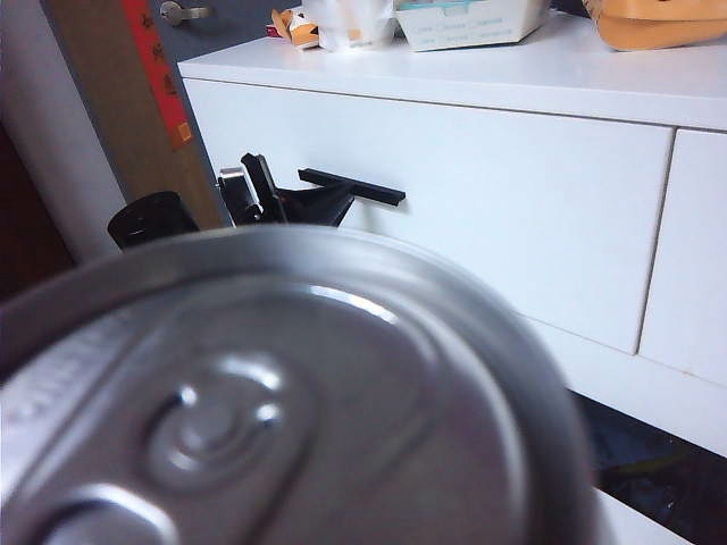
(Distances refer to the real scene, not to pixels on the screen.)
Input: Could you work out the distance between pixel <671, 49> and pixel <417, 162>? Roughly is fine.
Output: about 213 mm
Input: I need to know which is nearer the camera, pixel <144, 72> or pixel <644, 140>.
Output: pixel <644, 140>
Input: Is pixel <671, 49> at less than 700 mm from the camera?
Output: yep
